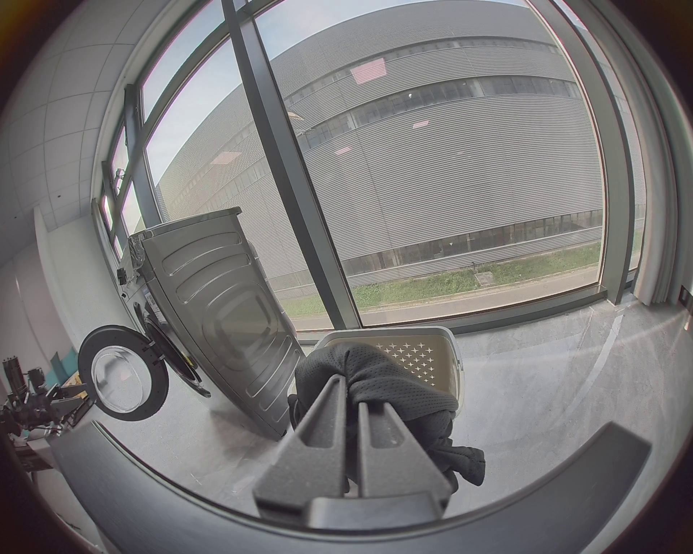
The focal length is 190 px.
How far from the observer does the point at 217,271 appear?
1.707 ft

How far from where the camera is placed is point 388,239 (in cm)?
80.4

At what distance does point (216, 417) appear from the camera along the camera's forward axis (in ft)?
2.369

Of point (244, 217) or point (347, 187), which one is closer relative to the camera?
point (347, 187)

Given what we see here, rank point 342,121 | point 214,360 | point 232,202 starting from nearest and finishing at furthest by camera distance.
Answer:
1. point 214,360
2. point 342,121
3. point 232,202

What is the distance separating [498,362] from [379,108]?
1111 mm

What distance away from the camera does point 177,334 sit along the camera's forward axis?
37.2 cm

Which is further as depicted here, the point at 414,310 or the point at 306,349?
the point at 306,349

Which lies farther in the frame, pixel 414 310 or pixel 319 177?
pixel 414 310

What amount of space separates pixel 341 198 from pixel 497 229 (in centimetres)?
68.3

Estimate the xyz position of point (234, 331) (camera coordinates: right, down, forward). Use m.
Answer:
(-0.360, 0.175, 0.535)

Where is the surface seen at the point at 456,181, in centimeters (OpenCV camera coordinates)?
(42.8, -37.2, 62.2)

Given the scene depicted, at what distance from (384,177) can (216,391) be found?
38.54 inches

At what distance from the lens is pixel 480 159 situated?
1.814 ft

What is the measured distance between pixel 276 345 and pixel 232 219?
0.505 metres

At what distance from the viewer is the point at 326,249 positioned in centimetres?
82.6

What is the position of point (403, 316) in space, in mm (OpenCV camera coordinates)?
(300, 210, 950)

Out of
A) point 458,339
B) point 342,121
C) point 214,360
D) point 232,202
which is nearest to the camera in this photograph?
point 214,360

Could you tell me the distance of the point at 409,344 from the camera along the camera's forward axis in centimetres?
49.0

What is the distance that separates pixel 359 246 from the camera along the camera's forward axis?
2.811 ft

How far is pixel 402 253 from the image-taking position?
0.811 meters

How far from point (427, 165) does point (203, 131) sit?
1269mm

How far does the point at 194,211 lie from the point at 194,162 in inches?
13.41
